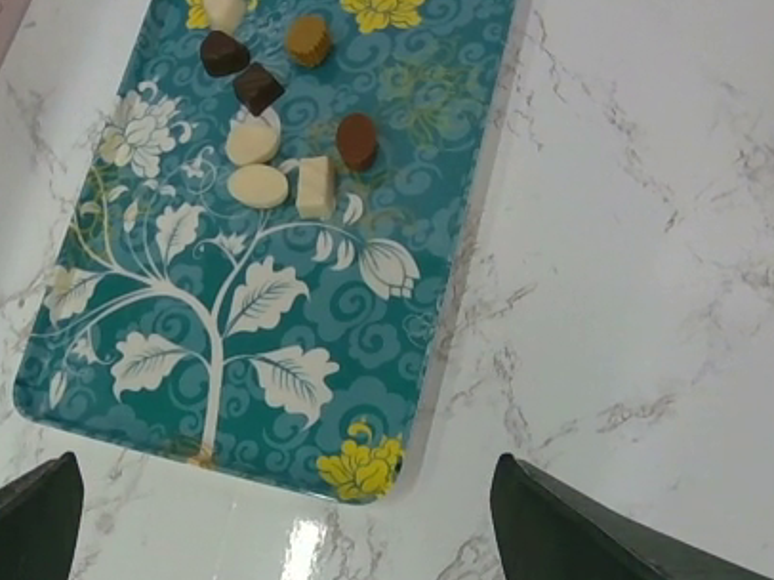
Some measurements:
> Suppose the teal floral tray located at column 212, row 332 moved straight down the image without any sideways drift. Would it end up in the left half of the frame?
yes
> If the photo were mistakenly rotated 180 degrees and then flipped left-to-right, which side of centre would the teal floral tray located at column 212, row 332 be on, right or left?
left
